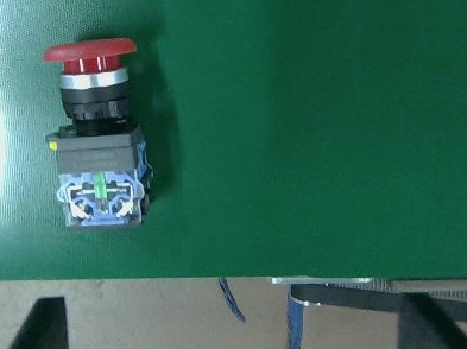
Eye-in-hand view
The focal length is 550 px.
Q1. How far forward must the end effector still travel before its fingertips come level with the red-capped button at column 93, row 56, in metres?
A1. 0.085

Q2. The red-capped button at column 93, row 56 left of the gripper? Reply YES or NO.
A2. YES.

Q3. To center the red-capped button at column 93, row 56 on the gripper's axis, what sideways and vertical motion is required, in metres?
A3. 0.053 left, then 0.071 up

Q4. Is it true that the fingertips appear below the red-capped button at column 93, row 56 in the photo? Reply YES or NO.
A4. YES.

